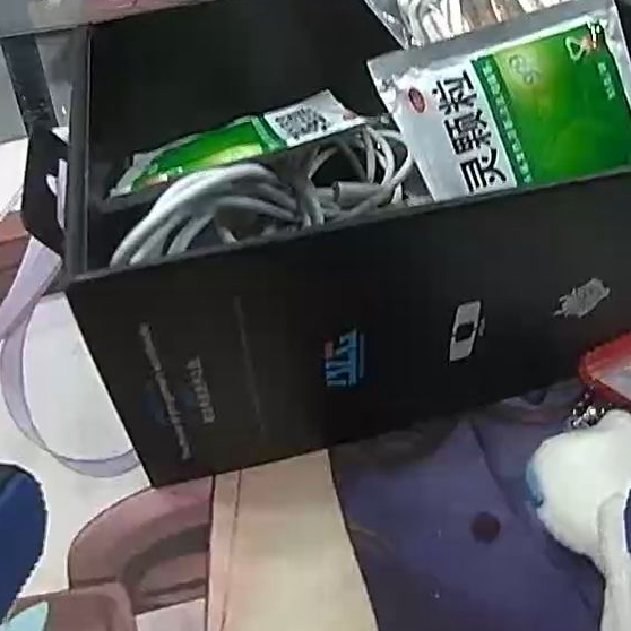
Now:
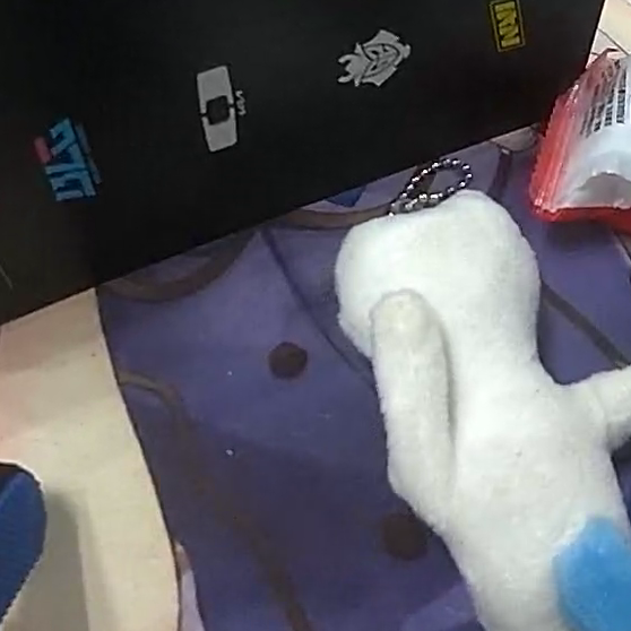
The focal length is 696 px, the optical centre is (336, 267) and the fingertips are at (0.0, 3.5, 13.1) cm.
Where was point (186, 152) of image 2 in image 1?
[429, 358]
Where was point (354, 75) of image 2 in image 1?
[566, 309]
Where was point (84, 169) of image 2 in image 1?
[354, 366]
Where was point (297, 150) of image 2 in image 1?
[509, 361]
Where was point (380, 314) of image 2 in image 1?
[577, 510]
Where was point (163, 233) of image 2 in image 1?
[393, 416]
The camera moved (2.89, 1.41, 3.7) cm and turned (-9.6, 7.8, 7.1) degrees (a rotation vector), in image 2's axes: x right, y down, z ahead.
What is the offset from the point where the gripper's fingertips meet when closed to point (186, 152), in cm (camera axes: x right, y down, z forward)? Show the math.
Same point in image 1: (429, 358)
Lens distortion: small
With the camera's turn undone = (429, 358) rotated by (9.6, -7.8, -7.1) degrees = (337, 235)
Shift in x = 337 - 186 = 151 px
Pixels from centre = 337 - 336 = 1 px
Depth = (focal length * move right - pixels from centre * move ahead) / shift = (696 * 2.89 - 1 * 3.7) / 151 = (2011.44 - 3.7) / 151 = 2007.74 / 151 = 13.3 cm
Right of the camera ≈ -3.0 cm
Down from the camera ≈ -2.3 cm
Offset = (right, down, depth) - fingertips = (-3.0, -2.3, 13.3) - (0.0, 3.5, 13.1) = (-3.0, -5.8, 0.2) cm
Between the fingers? no
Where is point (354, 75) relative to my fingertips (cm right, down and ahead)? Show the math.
Same point in image 1: (566, 309)
Lens distortion: too large to triangulate
Depth by eye ≈ 13.1 cm
Right of the camera = (x - centre x) * depth / focal length = (354 - 336) * 13.1 / 696 = 0.3 cm
Down from the camera = (y - centre y) * depth / focal length = (75 - 267) * 13.1 / 696 = -3.6 cm
Offset = (right, down, depth) - fingertips = (0.3, -3.6, 13.1) - (0.0, 3.5, 13.1) = (0.3, -7.1, 0.0) cm
Between the fingers? no
